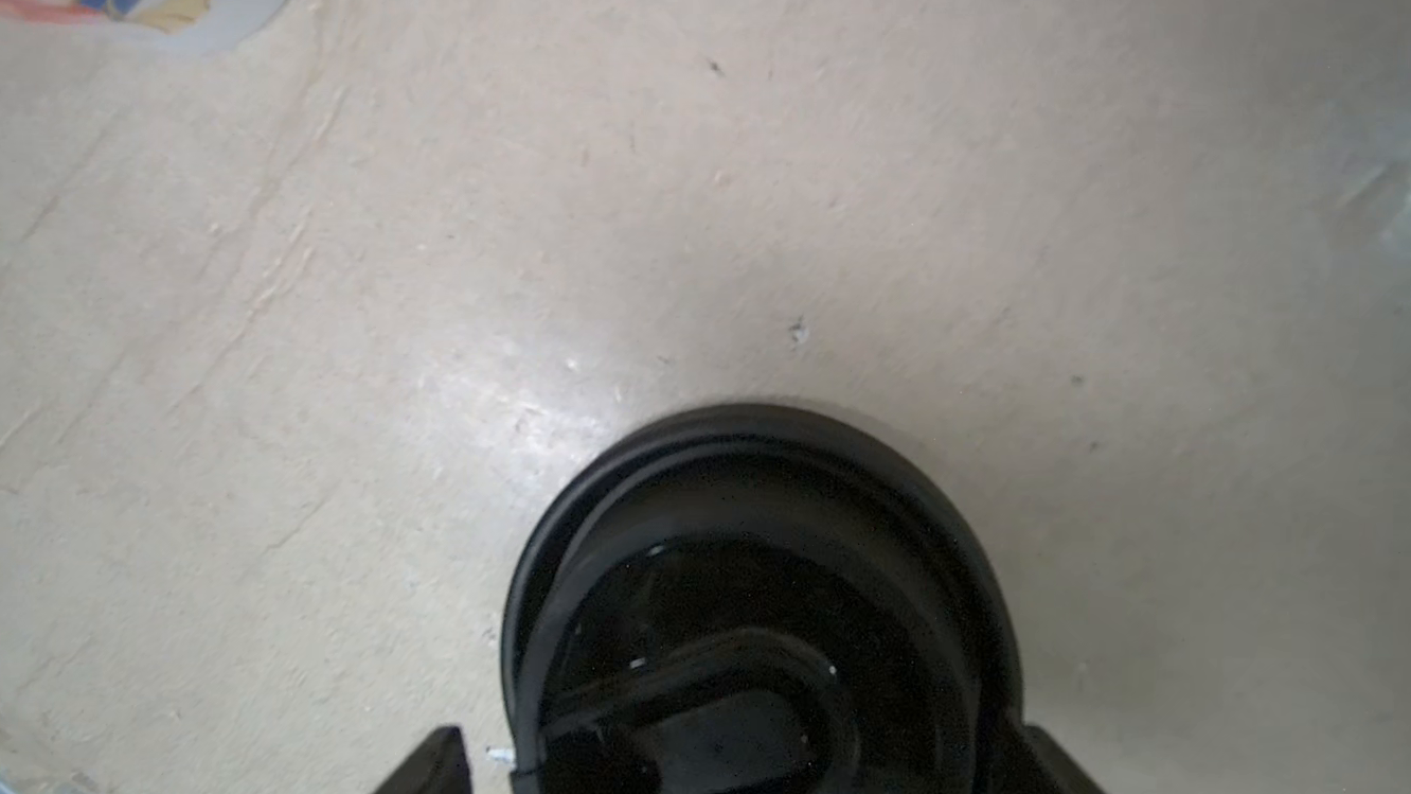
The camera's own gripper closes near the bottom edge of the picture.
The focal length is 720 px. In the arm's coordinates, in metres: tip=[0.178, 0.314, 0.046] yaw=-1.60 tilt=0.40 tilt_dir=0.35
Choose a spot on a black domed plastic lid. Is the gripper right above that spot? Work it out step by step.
Black domed plastic lid: at (760, 654)
Where the gripper would land: (748, 747)
Error right in the picture ≈ 0.002 m
Error up in the picture ≈ 0.012 m
Picture right, in the arm's axes = (cos(yaw), sin(yaw)) = (cos(-1.60), sin(-1.60)) = (-0.029, -1.000)
Picture up, in the arm's axes = (-sin(yaw), cos(yaw)) = (1.000, -0.029)
Move = error right × picture right + error up × picture up = 0.002 × (-0.029, -1.000) + 0.012 × (1.000, -0.029) = (0.012, -0.002) m
Goal = tip + move = (0.178, 0.314) + (0.012, -0.002) = (0.190, 0.312) m
Distance to move = √(0.012² + (-0.002)²) = 0.012 m
Lined up (within 0.02 m)? 0.012 < 0.02, so yes
